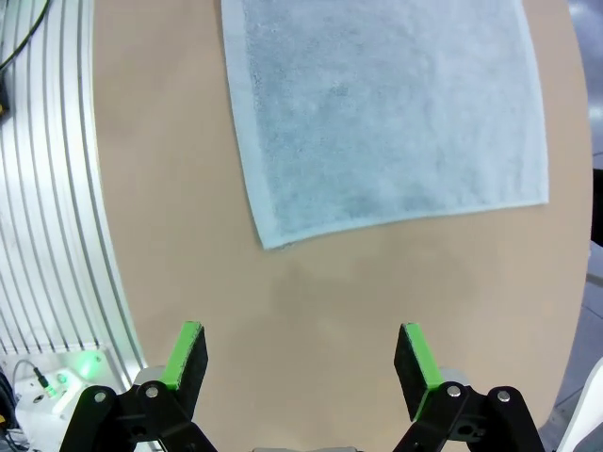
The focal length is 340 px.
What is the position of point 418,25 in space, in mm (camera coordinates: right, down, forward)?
(112, -203, 278)

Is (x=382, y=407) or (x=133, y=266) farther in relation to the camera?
(x=382, y=407)

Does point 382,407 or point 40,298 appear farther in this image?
point 40,298

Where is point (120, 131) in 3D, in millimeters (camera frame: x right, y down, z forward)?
(-156, -87, 253)

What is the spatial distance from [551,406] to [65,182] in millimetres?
867

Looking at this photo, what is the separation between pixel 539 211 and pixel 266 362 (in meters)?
0.358

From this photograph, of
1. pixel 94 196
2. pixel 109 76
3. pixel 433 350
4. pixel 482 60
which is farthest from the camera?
pixel 94 196

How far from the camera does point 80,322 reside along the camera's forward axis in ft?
1.346

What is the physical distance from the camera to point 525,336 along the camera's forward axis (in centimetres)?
38.3

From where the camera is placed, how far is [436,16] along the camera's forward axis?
278 millimetres

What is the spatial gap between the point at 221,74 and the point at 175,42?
0.172 ft

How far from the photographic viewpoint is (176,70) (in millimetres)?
253

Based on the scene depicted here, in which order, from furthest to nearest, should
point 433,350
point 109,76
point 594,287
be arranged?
point 594,287 > point 433,350 > point 109,76

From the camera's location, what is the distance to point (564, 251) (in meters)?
0.369

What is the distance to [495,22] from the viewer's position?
28.9cm

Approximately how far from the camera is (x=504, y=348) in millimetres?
378

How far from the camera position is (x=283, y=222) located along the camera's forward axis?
29.3 centimetres

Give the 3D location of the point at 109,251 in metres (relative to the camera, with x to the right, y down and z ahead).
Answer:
(-0.255, 0.025, 0.400)

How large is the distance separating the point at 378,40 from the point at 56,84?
0.408 metres

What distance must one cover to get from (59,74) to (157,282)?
33.0 cm

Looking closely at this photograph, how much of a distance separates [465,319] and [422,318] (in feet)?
0.201

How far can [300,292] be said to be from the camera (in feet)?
1.016

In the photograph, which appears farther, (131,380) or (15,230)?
(131,380)
